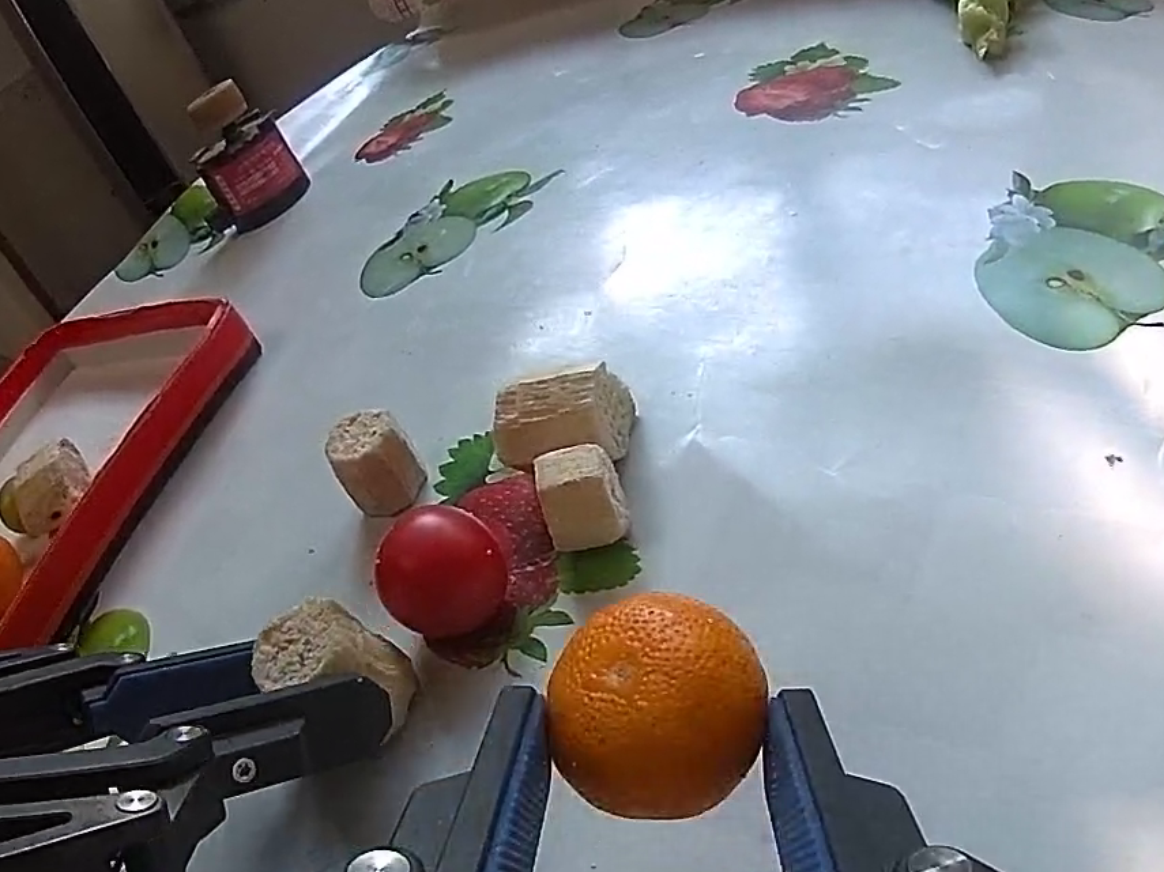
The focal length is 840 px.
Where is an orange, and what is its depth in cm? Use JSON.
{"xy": [656, 701], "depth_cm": 11.2}
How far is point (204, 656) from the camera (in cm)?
17.7
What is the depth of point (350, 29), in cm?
162.4
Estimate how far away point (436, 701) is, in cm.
19.4
